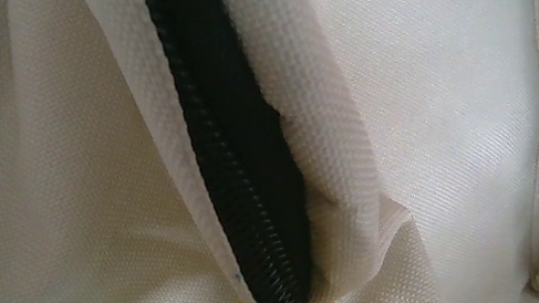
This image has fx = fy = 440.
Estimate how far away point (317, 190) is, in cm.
7.6
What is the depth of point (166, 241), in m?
0.107
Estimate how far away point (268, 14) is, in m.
0.062
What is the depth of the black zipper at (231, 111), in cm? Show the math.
True size ≈ 1.3 cm
Endpoints: (187, 128), (264, 99)
Apparent size = √((264 − 187)² + (128 − 99)²) = 82 px
Depth = focal length × true size / apparent size = 440 × 1.3 / 82 = 7.0 cm
